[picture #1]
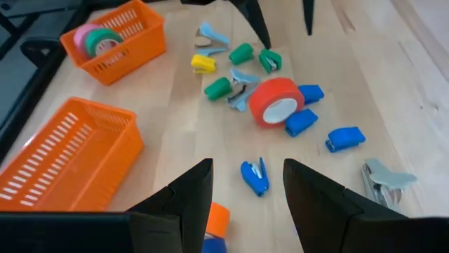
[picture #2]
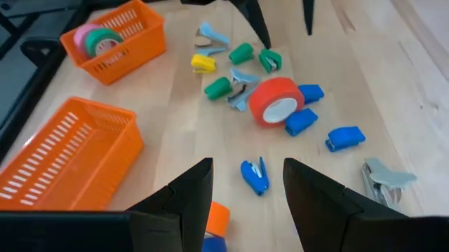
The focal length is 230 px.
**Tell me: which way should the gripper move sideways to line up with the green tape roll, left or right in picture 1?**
Left

